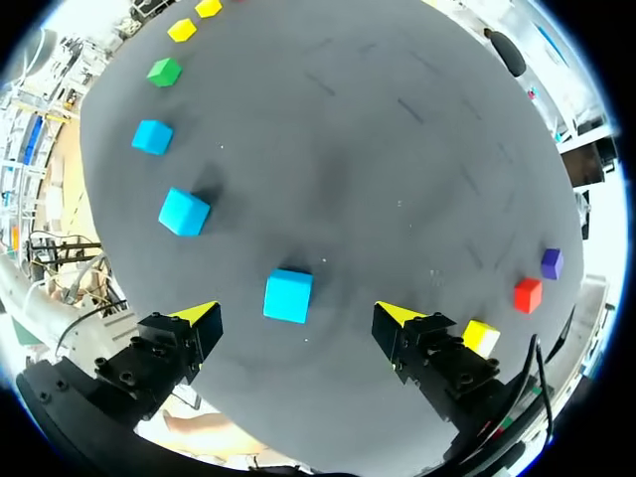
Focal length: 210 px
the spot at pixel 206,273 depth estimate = 6.8 inches
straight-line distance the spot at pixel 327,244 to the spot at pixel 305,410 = 7.2 inches
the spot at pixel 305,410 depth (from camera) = 6.4 inches
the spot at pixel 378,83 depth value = 6.1 inches
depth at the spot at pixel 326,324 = 6.3 inches
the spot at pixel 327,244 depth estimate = 6.3 inches
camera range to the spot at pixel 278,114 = 6.5 inches
